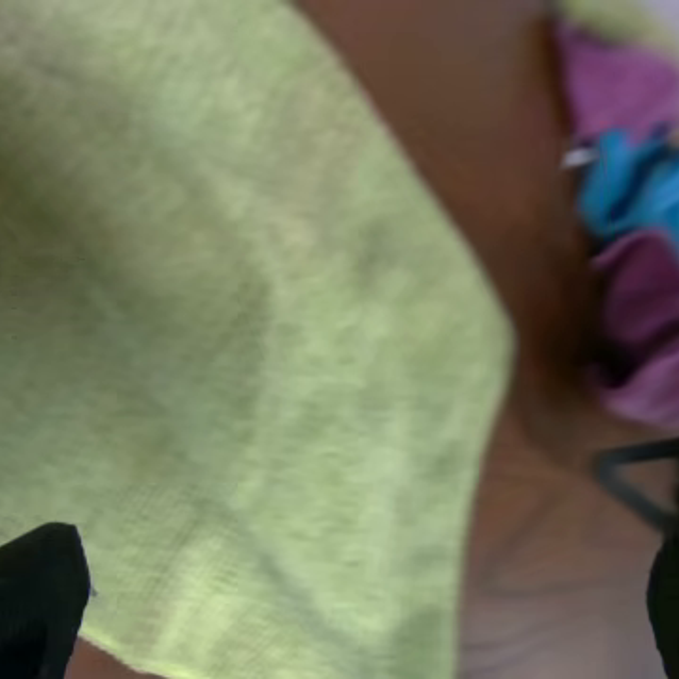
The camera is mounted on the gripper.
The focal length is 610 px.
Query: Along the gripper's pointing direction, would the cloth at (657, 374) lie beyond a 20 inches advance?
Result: No.
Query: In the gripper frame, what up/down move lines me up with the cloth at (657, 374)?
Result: Down: 0.140 metres.
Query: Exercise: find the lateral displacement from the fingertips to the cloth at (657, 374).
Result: Right: 0.208 metres.
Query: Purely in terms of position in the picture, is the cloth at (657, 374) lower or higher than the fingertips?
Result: Higher.
